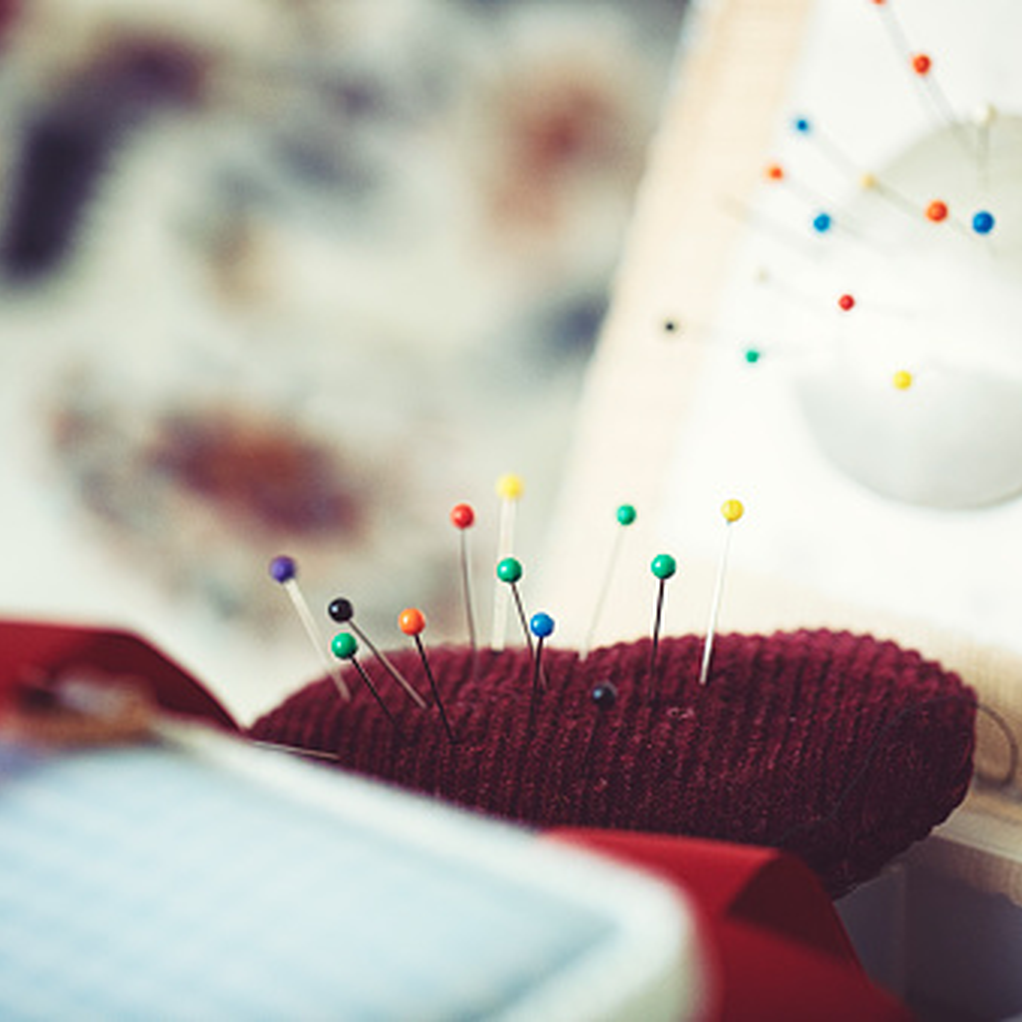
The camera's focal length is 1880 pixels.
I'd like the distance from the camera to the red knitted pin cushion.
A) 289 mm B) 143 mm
A

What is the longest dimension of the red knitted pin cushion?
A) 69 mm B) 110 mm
B

